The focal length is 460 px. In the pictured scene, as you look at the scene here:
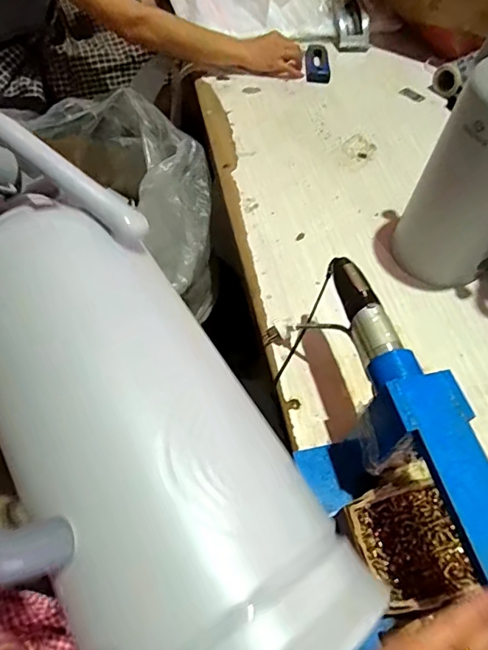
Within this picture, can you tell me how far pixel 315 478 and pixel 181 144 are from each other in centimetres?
69.3

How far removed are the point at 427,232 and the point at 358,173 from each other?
9.05 inches

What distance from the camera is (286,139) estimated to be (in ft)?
2.991

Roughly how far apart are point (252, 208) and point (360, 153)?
27.2 centimetres

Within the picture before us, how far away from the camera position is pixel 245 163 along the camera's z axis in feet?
2.836

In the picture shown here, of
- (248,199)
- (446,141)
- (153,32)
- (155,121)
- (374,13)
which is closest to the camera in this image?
(446,141)

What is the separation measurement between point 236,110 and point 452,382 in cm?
74.1

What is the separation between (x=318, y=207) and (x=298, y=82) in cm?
39.6

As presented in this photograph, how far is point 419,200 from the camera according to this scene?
0.680m

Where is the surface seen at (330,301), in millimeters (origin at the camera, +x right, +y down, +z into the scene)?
(132, -36, 699)

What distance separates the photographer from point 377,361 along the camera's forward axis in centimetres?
46.9

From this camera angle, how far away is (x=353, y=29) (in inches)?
42.75

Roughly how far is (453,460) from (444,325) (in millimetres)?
336

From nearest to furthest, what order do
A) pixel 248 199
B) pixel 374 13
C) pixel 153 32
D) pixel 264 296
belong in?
pixel 264 296, pixel 248 199, pixel 153 32, pixel 374 13

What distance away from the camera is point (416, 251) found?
73.2 centimetres

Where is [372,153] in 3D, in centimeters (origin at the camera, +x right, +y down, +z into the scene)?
(25.2, -33.6, 90.0)

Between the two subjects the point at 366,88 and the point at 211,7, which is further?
the point at 211,7

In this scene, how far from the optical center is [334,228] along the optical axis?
774 millimetres

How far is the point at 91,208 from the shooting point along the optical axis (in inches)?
13.43

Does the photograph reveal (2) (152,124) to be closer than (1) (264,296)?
No

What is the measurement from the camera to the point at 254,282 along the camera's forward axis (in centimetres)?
71.4

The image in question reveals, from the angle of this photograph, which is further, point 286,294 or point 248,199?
point 248,199

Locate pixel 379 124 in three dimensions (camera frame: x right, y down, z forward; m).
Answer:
(0.280, -0.416, 0.951)
